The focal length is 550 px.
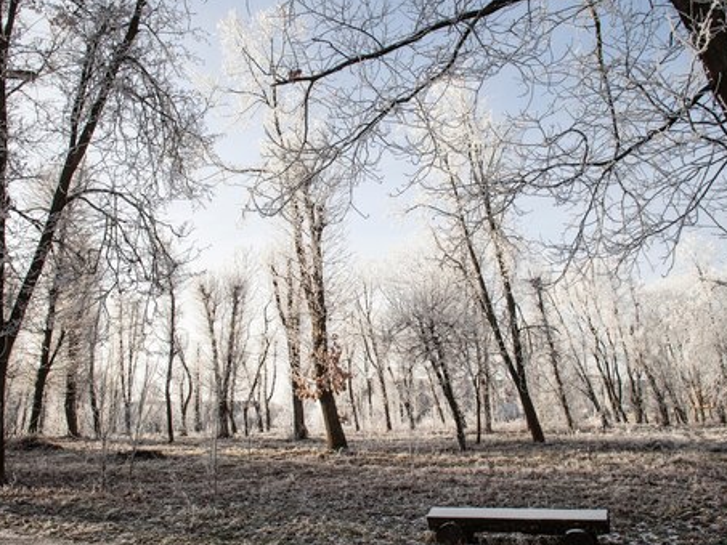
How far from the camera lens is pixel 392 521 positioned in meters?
6.58

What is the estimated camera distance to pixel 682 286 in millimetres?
42923

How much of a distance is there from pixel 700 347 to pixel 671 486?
30853 millimetres

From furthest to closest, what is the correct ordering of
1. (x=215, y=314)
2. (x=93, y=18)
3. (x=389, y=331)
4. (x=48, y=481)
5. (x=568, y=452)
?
(x=215, y=314) > (x=389, y=331) > (x=568, y=452) > (x=48, y=481) > (x=93, y=18)

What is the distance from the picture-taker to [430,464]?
1139 centimetres

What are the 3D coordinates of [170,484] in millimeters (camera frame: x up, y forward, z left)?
(-3585, 9177, 3247)

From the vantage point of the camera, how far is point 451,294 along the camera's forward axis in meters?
16.8

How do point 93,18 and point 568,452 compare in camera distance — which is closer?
point 93,18

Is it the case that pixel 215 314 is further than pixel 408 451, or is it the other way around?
pixel 215 314

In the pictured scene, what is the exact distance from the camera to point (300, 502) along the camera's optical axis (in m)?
7.63

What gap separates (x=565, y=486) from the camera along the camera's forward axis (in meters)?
8.25

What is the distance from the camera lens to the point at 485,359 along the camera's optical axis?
663 inches

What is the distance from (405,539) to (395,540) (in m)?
0.13

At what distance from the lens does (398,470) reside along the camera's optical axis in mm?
10466

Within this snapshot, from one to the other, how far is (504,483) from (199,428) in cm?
3000

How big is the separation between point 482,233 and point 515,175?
0.87 m

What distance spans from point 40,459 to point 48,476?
4076 millimetres

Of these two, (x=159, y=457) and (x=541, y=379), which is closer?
(x=159, y=457)

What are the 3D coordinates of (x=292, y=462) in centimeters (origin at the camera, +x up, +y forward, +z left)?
(-419, 1205, 156)

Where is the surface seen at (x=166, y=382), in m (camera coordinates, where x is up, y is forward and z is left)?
(-5.27, 26.09, 9.45)

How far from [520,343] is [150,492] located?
11006 millimetres

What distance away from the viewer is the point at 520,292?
16636 mm

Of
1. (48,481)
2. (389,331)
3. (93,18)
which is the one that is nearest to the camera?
(93,18)
